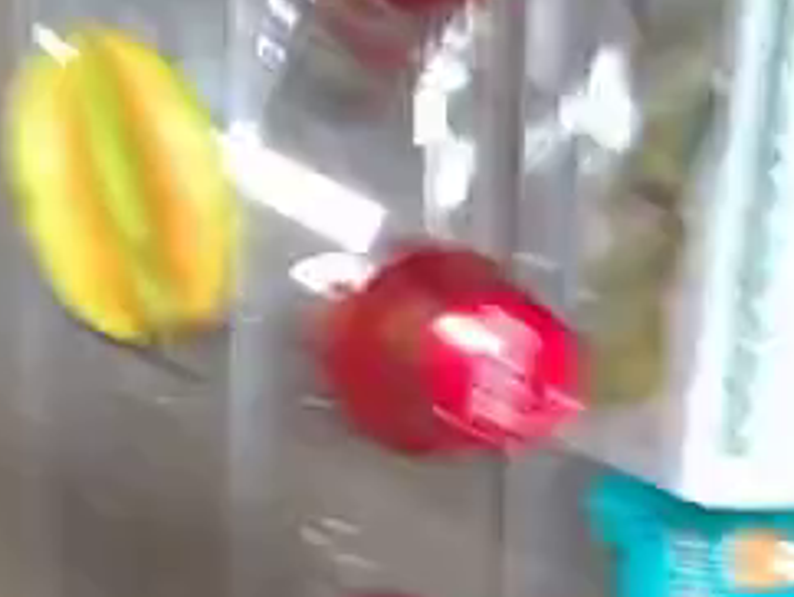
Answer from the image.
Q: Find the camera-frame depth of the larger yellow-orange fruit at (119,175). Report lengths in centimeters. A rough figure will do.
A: 40 cm from the camera.
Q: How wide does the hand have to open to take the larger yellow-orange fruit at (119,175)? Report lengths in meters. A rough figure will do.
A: Around 0.07 m across.
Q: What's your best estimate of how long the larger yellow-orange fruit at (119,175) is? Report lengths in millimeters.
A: I'd say 104 mm.
